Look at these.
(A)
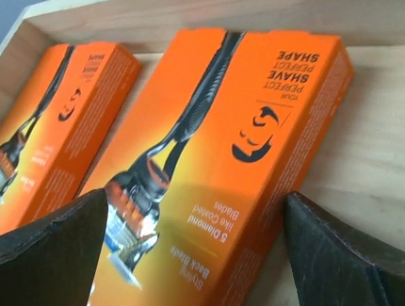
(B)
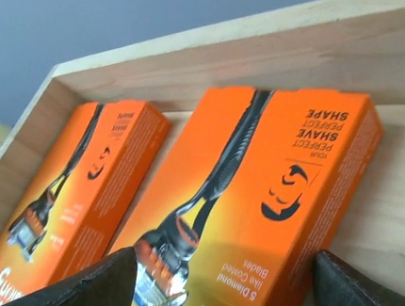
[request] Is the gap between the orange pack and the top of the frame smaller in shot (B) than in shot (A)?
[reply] no
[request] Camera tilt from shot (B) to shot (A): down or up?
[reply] down
